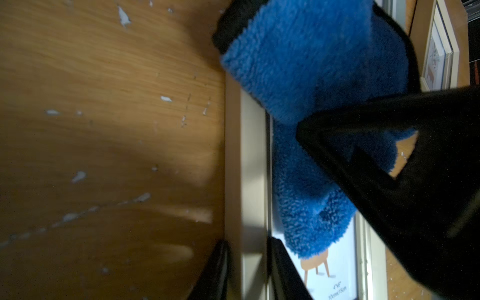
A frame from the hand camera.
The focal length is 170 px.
- Give me the fingertip distance to the bright blue fluffy cloth at x=311, y=65.
- Roughly 9.5 cm.
